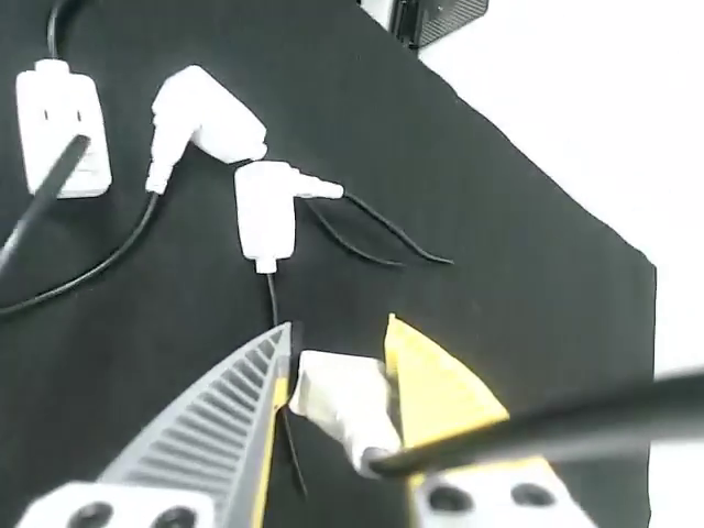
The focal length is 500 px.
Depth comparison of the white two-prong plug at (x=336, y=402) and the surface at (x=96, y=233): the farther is the surface at (x=96, y=233).
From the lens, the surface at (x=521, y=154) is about 45.3 centimetres away.
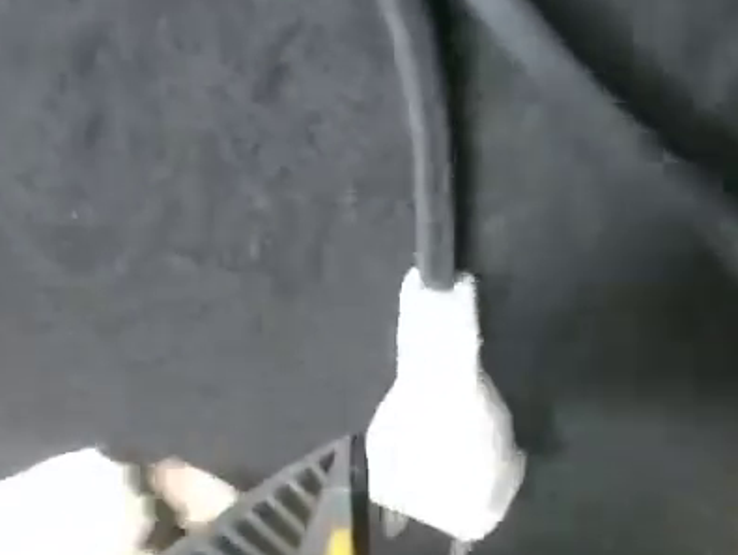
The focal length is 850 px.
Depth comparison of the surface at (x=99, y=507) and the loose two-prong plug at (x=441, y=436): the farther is the surface at (x=99, y=507).
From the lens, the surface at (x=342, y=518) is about 10.9 centimetres away.
